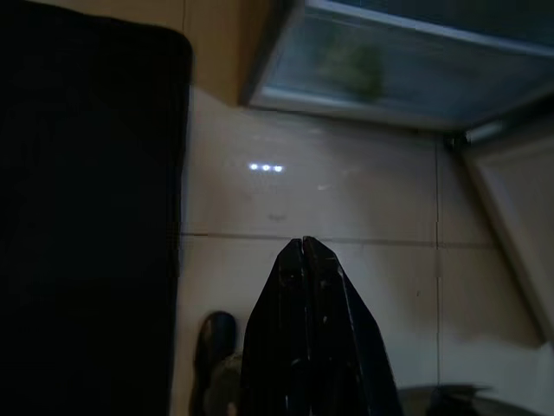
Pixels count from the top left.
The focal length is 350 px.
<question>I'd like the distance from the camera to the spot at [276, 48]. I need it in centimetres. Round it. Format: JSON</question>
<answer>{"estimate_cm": 41}</answer>
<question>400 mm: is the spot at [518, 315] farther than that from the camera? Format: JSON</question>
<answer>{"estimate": true}</answer>
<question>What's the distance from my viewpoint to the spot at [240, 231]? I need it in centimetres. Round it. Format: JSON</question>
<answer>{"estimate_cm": 63}</answer>
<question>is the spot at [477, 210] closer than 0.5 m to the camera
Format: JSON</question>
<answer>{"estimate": false}</answer>
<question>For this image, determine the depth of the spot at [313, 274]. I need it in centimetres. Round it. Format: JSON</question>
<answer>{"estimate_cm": 8}</answer>
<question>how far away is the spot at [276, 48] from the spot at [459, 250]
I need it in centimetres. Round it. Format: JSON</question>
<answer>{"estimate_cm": 62}</answer>
